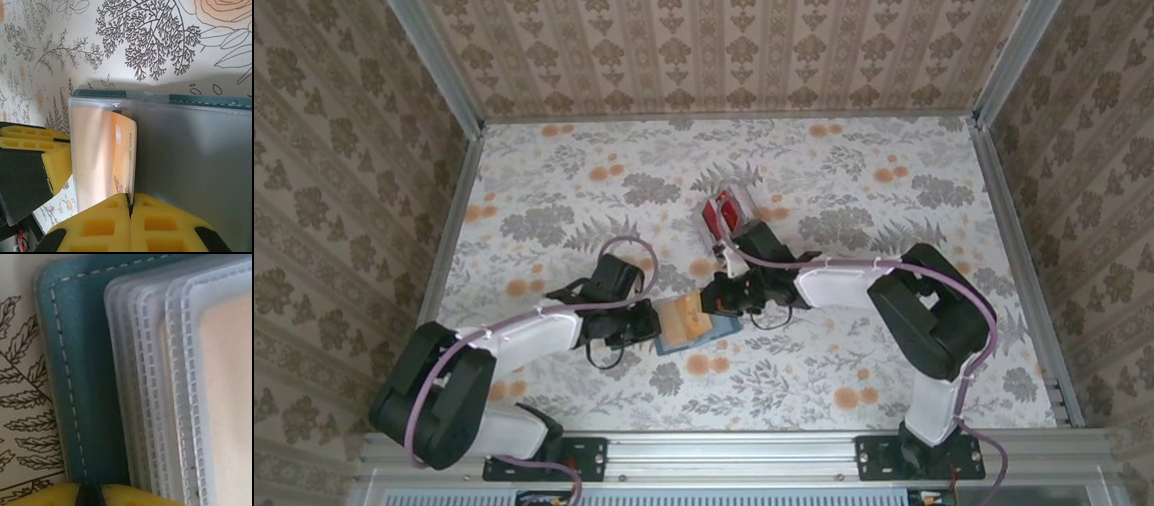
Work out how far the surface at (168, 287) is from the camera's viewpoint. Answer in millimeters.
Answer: 72
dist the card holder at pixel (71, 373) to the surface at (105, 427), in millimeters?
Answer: 13
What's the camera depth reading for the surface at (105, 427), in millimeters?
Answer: 90
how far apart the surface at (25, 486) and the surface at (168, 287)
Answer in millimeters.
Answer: 49
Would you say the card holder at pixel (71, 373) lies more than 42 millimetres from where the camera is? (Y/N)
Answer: Y.
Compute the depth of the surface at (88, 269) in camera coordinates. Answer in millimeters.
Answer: 81
